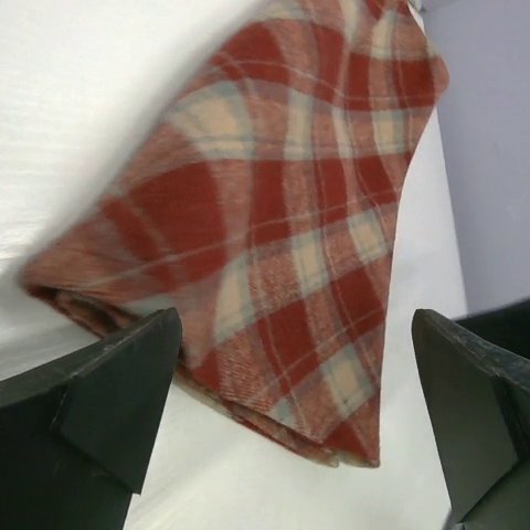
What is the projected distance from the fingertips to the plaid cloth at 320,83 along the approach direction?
207 mm.

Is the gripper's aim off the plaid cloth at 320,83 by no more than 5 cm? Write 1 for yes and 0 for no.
1

